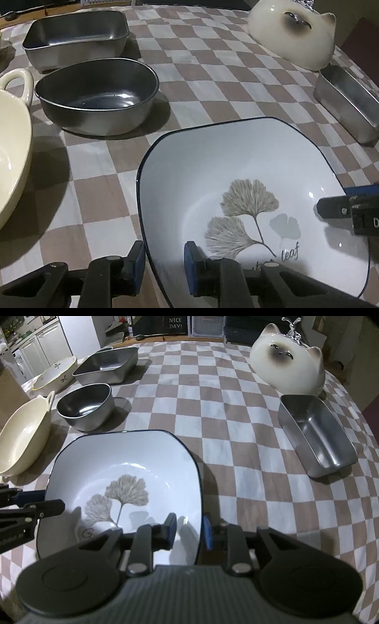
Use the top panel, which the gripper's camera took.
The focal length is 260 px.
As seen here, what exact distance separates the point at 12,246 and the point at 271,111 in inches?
12.52

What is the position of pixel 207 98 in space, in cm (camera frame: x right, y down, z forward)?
(2.2, -6.8, 30.5)

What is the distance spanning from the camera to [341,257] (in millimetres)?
180

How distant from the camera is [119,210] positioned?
196 mm

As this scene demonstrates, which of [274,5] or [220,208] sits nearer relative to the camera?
[220,208]

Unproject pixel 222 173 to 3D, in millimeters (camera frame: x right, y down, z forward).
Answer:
(28, 17, 221)

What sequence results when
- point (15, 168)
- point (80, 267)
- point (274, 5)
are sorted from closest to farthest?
point (80, 267)
point (15, 168)
point (274, 5)

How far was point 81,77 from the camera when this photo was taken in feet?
0.807

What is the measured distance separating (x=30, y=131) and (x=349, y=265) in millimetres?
274

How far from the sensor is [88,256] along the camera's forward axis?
16.8 cm

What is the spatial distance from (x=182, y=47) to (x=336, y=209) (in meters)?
0.308

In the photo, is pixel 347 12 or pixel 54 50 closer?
pixel 54 50

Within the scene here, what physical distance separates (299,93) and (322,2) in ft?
8.942

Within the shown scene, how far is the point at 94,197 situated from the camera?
198 mm

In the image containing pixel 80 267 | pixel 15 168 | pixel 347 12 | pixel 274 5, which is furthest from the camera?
pixel 347 12

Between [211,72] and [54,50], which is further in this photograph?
[211,72]

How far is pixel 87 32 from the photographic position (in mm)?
335

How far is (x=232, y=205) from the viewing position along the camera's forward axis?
0.215 meters

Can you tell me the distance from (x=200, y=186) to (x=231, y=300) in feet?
0.477

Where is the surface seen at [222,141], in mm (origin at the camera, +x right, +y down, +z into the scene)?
(28, -11, 216)

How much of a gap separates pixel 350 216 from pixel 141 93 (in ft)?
0.739

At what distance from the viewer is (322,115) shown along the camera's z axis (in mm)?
349

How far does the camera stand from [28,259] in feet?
0.504
